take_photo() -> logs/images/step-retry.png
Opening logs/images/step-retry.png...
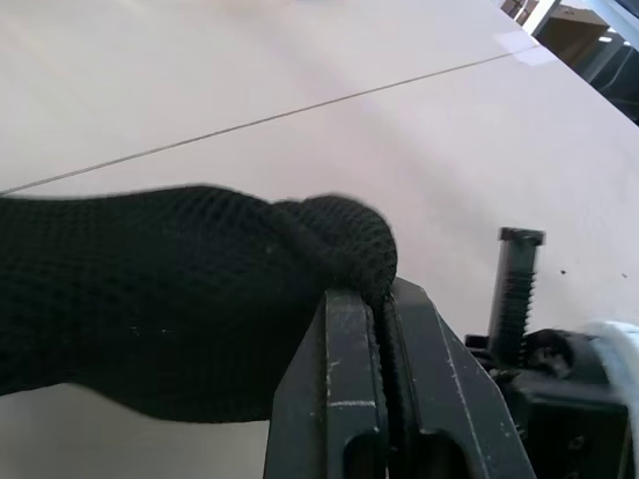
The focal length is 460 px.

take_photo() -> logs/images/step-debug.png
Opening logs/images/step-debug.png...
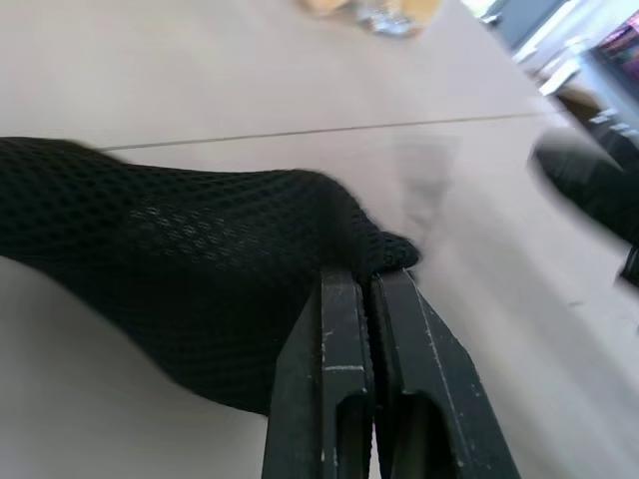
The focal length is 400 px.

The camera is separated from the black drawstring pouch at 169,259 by 107 mm.
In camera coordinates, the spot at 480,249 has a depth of 268 mm.
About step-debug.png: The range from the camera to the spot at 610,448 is 224 mm.
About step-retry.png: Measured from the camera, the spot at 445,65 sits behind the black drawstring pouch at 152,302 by 314 mm.
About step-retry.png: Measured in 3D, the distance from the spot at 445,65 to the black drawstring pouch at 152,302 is 386 mm.
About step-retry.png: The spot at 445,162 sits 317 mm from the camera.
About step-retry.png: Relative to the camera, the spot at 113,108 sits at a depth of 228 mm.
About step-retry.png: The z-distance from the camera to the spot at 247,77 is 287 mm.
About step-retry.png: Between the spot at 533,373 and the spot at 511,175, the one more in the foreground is the spot at 533,373.
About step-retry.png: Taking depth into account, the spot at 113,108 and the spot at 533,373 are 218 mm apart.
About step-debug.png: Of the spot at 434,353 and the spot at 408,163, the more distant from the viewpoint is the spot at 408,163.
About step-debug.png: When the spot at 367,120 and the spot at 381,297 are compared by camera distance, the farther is the spot at 367,120.
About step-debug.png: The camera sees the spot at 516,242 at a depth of 295 mm.
